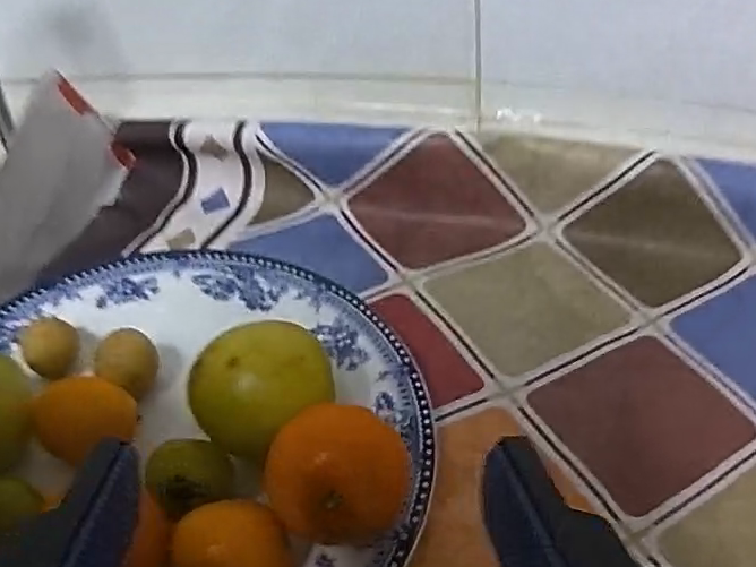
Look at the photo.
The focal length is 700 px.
Question: Is the orange @ (335, 470) nearer the camera than the patterned counter cloth, or is it the reverse? Answer in a sentence.
Answer: Comparing the orange @ (335, 470) and the patterned counter cloth, the smaller distance from the camera belongs to the orange.

Question: How wide must the gripper open to fit around the orange @ (335, 470)? (in cm) Answer in a sentence.
Answer: A gripper closing on the orange @ (335, 470) needs an opening of about 4.1 cm.

